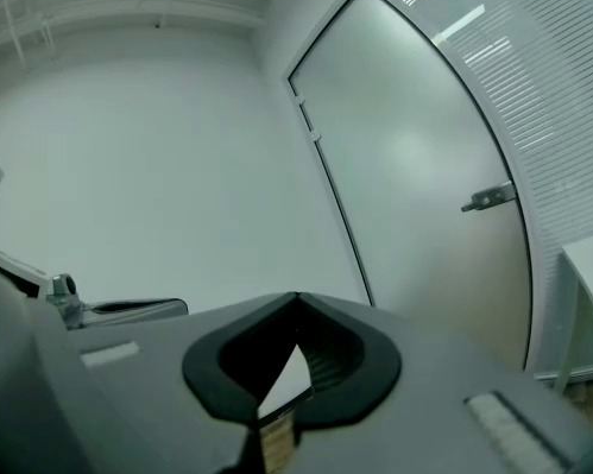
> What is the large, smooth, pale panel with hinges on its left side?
It is a door.
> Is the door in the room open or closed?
The door is closed.
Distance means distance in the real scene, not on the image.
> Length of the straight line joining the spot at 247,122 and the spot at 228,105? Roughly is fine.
It's about 8 inches.
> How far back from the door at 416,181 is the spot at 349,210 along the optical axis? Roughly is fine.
About 14 inches.
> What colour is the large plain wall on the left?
White, with a slight green tint
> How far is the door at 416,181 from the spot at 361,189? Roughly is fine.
Straight line: 12 inches.
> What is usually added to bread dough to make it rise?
Yeast
